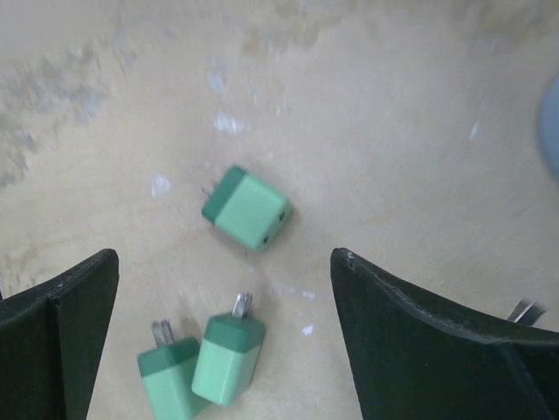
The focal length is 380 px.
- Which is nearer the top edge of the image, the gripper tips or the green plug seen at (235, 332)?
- The gripper tips.
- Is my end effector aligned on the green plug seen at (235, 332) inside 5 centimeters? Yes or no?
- No.
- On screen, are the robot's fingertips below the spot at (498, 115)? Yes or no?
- Yes.
